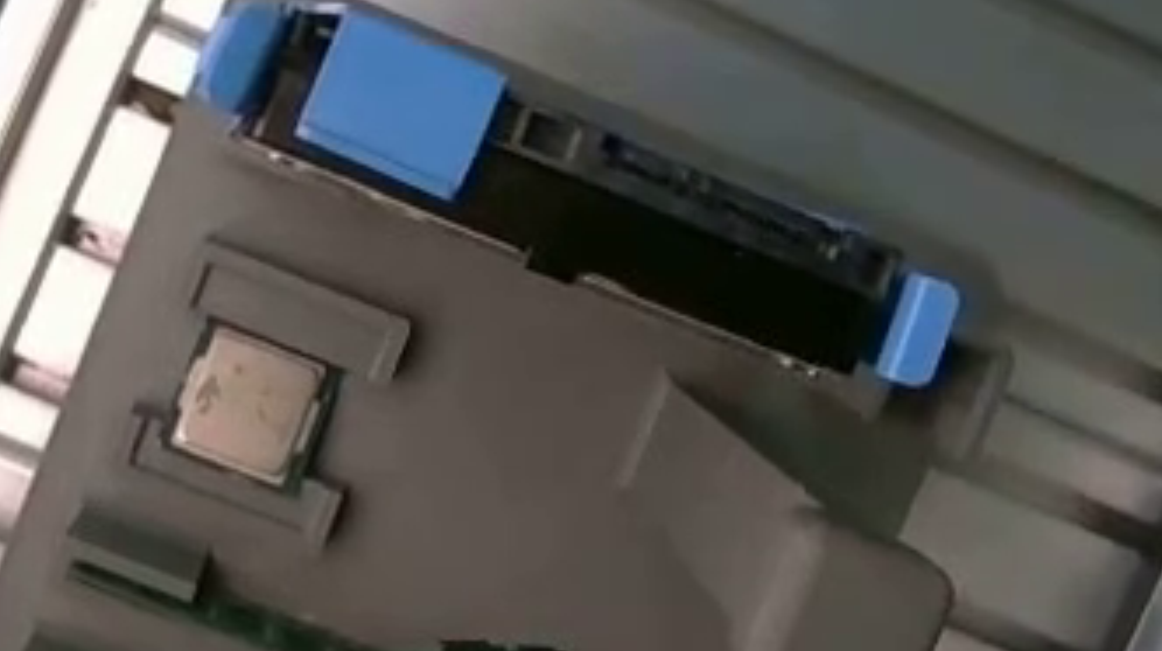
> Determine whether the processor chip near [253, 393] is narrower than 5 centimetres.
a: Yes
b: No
a
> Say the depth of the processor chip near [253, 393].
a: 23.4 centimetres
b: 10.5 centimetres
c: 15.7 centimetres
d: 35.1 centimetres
d
